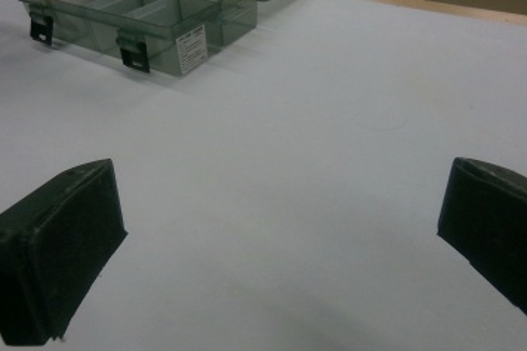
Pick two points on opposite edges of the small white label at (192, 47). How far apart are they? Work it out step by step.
Real size ≈ 2.7 cm
Edge pixels: (190, 32), (195, 65)
Size in pixels = √((195 − 190)² + (65 − 32)²) = 33 px
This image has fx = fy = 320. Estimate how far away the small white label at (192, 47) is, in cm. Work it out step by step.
Distance = focal length × real size / size in pixels = 320 × 2.7 / 33 = 26.2 cm
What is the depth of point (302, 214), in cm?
16.9
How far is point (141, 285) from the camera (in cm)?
14.4
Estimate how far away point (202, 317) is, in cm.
13.3
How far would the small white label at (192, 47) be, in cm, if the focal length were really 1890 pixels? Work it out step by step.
Distance = focal length × real size / size in pixels = 1890 × 2.7 / 33 = 154.6 cm
